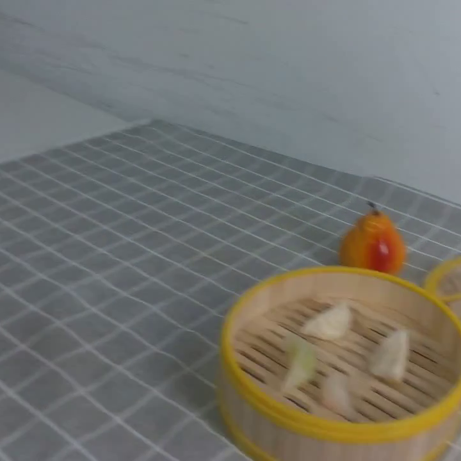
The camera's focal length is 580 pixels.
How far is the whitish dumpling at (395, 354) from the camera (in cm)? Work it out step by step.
Real size ≈ 2.9 cm
Edge pixels: (375, 351), (407, 357)
Size in the image = √((407 − 375)² + (357 − 351)²) = 33 px
Depth = focal length × real size ÷ size in the image = 580 × 2.9 ÷ 33 = 51.0 cm
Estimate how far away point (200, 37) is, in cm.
98.7
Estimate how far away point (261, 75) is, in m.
0.946
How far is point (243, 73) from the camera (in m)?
0.966
